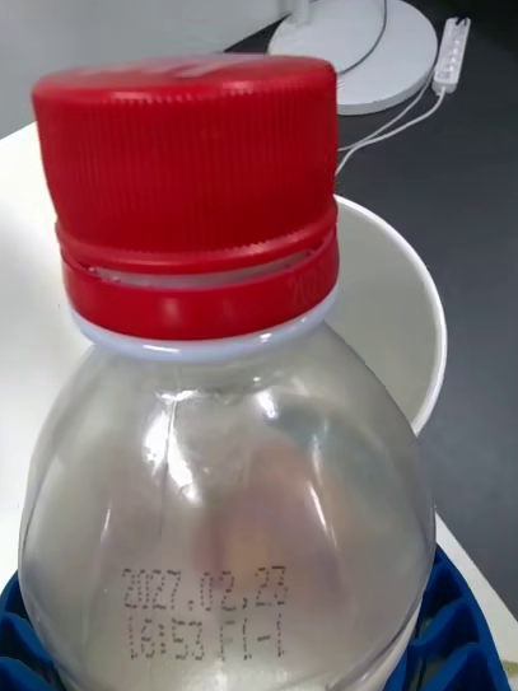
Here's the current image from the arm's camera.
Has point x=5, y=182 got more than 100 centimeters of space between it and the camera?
No.

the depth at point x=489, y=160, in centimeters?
Looks like 155.3 centimeters.

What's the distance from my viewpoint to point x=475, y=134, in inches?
About 63.1 inches.

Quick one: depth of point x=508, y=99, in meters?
Point x=508, y=99 sits about 1.653 meters away.

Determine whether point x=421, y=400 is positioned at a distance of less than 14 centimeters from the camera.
No.

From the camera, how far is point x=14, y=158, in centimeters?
It's 69.0 centimeters away.

